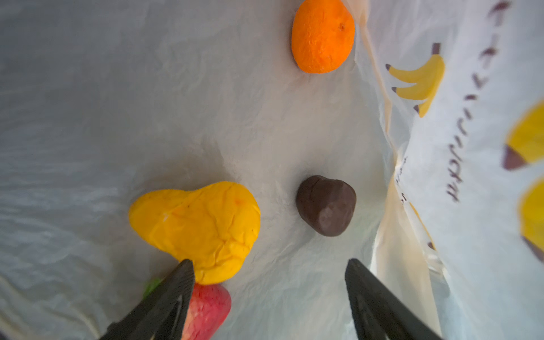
Question: If the photo were a map with north at the top, would the orange fruit at pixel (x=322, y=35) be north of the yellow-orange fruit at pixel (x=194, y=229)? Answer in JSON.
Answer: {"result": "yes"}

Question: If the picture loses rows of pixels from its top, does the yellow-orange fruit at pixel (x=194, y=229) outlast the strawberry at pixel (x=206, y=312)? Answer in JSON.
Answer: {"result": "no"}

Question: Numbering the items starting from the image's right edge, which gets number 1, the orange fruit at pixel (x=322, y=35) or the strawberry at pixel (x=206, y=312)? Answer in JSON.
Answer: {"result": "the orange fruit"}

Question: If paper is unrolled rightward across the image from beyond both, which of the yellow-orange fruit at pixel (x=194, y=229) or the orange fruit at pixel (x=322, y=35) vanishes under it first? Answer in JSON.
Answer: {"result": "the yellow-orange fruit"}

Question: Should a hand pushing the strawberry at pixel (x=206, y=312) toward the gripper rest on its right side, camera's view? Answer in JSON.
Answer: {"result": "no"}

